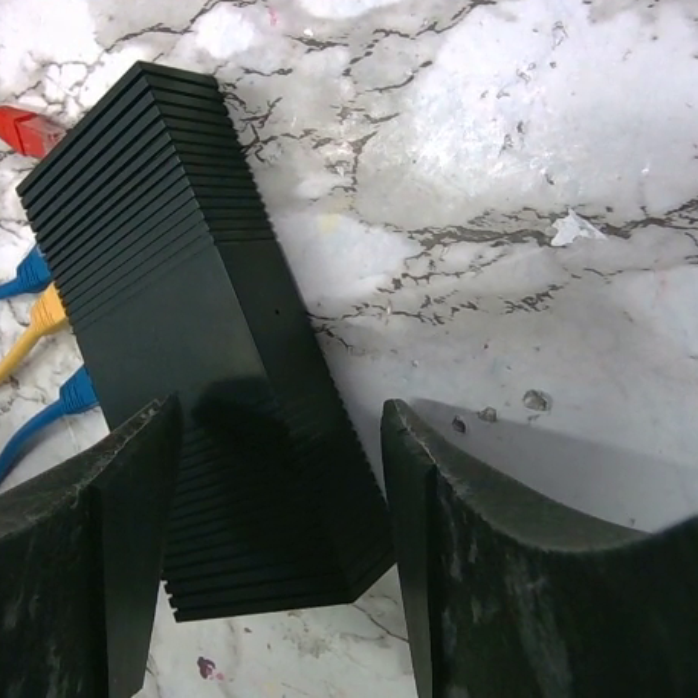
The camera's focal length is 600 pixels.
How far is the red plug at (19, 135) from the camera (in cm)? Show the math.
Actual size ≈ 1.4 cm
Edges: (12, 147), (33, 113)
Size in pixels = √((33 − 12)² + (147 − 113)²) = 40 px
Depth = focal length × actual size / size in pixels = 600 × 1.4 / 40 = 21.0 cm
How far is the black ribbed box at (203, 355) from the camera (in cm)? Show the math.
Actual size ≈ 13.7 cm
Edges: (107, 94), (297, 606)
Size in pixels = √((297 − 107)² + (606 − 94)²) = 546 px
Depth = focal length × actual size / size in pixels = 600 × 13.7 / 546 = 15.1 cm
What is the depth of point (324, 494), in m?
0.140
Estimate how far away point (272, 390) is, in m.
0.140
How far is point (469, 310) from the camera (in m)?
0.138
